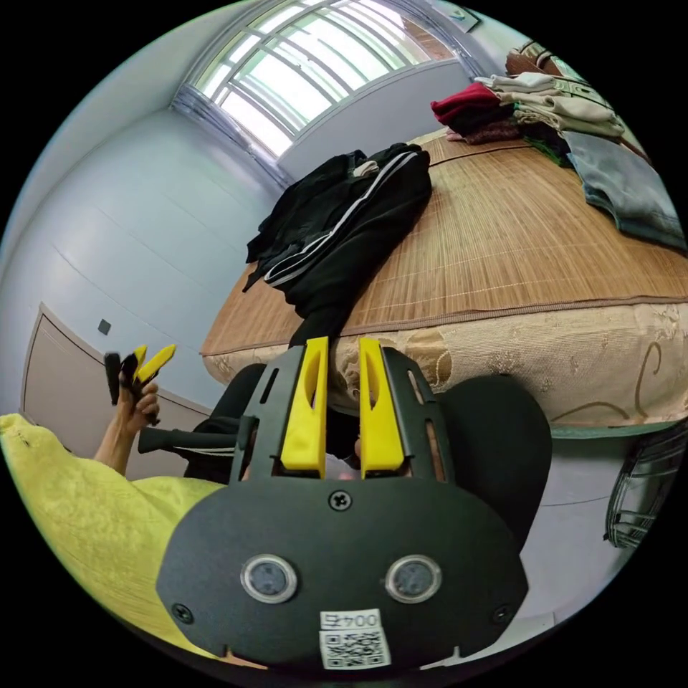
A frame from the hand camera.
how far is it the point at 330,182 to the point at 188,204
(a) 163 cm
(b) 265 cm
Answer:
a
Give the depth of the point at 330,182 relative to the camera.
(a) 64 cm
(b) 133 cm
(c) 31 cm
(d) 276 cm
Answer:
a
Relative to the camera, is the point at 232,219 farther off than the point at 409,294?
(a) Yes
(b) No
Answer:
a
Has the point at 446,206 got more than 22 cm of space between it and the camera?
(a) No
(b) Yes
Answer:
b
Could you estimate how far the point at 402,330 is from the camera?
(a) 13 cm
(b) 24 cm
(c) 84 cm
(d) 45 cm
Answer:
b
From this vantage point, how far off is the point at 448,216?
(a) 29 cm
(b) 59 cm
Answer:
a
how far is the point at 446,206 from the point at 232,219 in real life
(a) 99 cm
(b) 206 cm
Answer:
b
